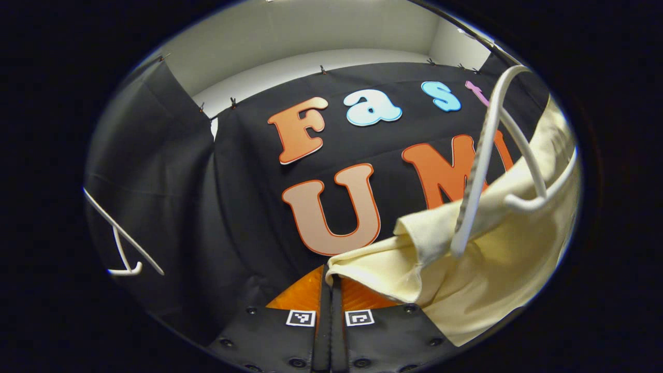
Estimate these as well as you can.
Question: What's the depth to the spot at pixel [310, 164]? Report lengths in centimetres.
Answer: 57.7 cm

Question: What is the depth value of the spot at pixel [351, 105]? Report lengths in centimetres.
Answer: 60.0 cm

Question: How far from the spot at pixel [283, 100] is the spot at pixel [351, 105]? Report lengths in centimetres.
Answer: 34.4 cm

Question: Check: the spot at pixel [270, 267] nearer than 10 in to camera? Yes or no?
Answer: No

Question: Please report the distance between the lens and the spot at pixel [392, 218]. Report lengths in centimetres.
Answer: 49.7 cm

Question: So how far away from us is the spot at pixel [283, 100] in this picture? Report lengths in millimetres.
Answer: 683 mm

